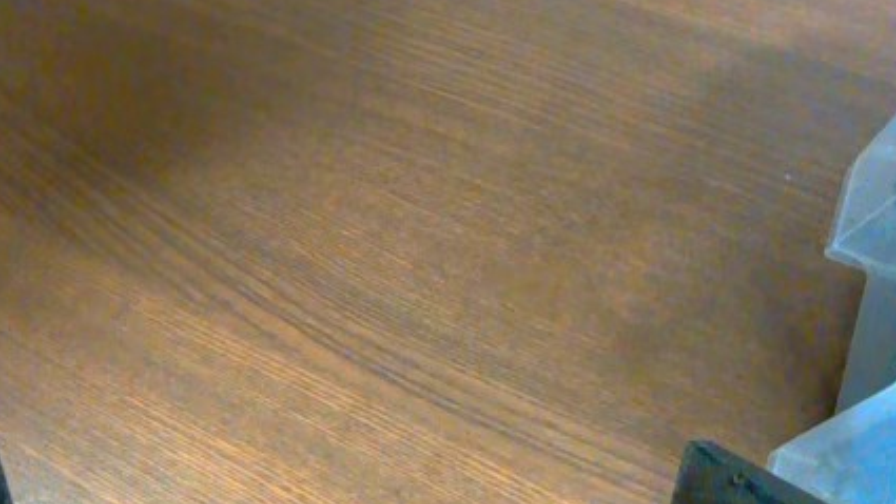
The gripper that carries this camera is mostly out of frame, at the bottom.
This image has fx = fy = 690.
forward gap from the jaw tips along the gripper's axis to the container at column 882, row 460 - 8 cm.
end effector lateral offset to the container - Right by 16 cm.
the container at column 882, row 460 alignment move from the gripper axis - Right by 16 cm, down by 8 cm.
